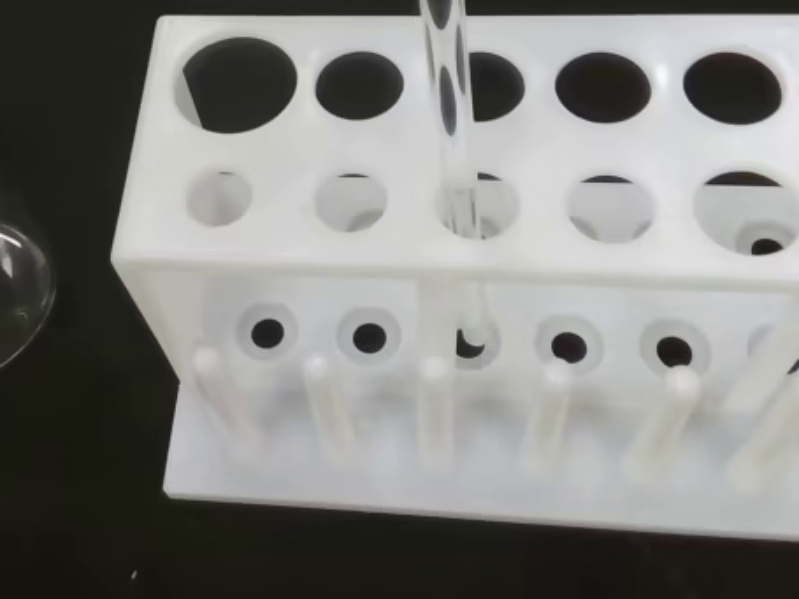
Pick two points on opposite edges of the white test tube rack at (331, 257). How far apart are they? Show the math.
True span ≈ 13.3 cm
Opposite edges: (486, 18), (486, 517)
Span in pixels = 517 − 18 = 499 px
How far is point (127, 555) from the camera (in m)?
0.30
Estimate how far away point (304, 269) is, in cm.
24.0
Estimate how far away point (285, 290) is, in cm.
32.7
